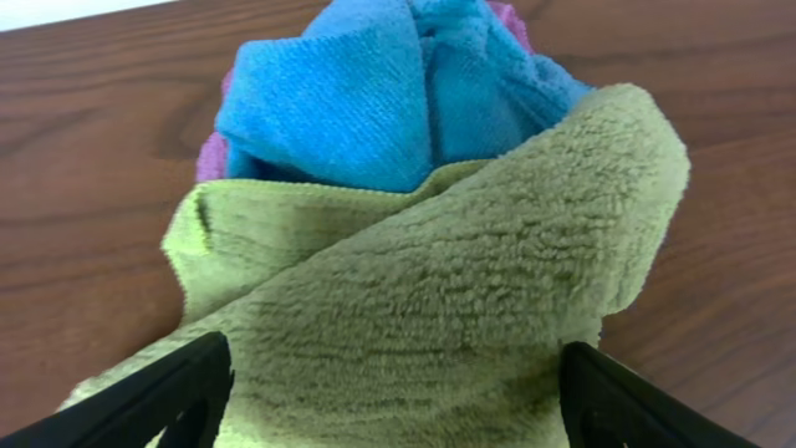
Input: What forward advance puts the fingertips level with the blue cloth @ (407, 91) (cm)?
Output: roughly 6.5 centimeters
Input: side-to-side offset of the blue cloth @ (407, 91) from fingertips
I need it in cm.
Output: right: 0.4 centimeters
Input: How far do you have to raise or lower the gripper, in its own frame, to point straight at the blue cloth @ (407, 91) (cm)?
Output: up: 5.5 centimeters
